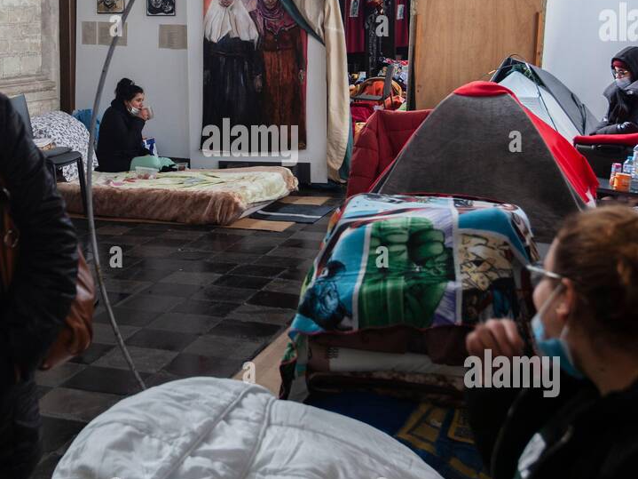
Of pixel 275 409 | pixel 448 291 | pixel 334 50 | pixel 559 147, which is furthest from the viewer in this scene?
pixel 334 50

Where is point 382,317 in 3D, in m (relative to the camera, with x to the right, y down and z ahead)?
(0.18, 0.22, 2.95)

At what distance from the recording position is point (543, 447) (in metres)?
1.54

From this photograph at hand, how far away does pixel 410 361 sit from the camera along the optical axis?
300 centimetres

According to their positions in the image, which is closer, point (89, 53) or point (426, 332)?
point (426, 332)

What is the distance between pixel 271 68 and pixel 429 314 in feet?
22.2

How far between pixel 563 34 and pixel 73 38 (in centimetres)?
504

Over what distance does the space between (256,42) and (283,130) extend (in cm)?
85

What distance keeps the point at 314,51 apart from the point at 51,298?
7.58 metres

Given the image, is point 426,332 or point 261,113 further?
point 261,113

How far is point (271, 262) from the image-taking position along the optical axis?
6.54 m

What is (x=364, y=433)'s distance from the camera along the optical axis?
98.7 inches

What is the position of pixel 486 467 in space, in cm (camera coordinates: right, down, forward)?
(28, 38, 174)

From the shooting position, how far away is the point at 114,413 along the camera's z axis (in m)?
2.31

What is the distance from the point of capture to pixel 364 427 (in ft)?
8.35

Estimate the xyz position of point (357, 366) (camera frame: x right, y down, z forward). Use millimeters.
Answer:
(110, 371, 3039)

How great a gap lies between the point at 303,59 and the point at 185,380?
714 centimetres

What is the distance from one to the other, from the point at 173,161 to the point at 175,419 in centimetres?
778

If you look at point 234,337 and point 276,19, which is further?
point 276,19

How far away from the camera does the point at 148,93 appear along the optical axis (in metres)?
9.90

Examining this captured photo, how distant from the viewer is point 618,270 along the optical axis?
4.65ft

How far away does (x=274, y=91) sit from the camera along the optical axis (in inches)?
372

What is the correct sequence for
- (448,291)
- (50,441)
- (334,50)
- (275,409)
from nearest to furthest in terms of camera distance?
(275,409), (448,291), (50,441), (334,50)
